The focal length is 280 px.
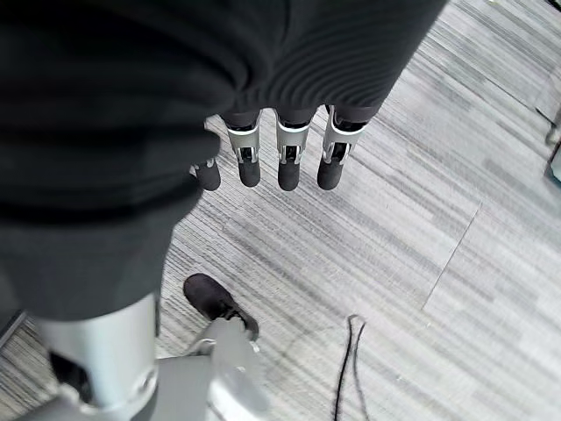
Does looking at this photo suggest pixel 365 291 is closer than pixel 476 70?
Yes

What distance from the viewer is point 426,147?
2.166ft

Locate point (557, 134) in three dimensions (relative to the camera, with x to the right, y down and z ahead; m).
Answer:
(0.726, -0.226, 0.682)

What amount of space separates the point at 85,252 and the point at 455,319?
2.383ft

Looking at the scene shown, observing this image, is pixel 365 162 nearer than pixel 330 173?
No

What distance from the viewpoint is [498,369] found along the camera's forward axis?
585mm

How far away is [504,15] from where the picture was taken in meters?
0.74

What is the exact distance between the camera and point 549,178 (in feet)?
2.20

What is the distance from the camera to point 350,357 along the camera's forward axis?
56.8 centimetres

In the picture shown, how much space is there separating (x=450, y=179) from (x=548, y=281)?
0.32 m

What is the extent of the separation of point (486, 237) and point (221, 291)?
0.61 m

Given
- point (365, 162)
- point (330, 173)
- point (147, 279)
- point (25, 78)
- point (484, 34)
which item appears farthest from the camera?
point (484, 34)

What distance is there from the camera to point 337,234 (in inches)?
23.98

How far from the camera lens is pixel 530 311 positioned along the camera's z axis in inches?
24.07

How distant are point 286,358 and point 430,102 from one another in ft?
2.25

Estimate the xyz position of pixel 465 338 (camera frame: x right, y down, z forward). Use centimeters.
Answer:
(42.3, 24.2, 59.2)

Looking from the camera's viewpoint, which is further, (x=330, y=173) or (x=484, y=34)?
(x=484, y=34)

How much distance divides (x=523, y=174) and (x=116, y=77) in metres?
0.90

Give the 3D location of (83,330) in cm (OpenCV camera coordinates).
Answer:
(-4.1, 2.4, 6.2)

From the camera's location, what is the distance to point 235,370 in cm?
32.7

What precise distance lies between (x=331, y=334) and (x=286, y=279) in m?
0.14

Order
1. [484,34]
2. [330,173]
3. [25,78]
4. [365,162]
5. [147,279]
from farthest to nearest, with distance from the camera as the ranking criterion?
1. [484,34]
2. [365,162]
3. [330,173]
4. [147,279]
5. [25,78]

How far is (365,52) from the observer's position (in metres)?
0.07
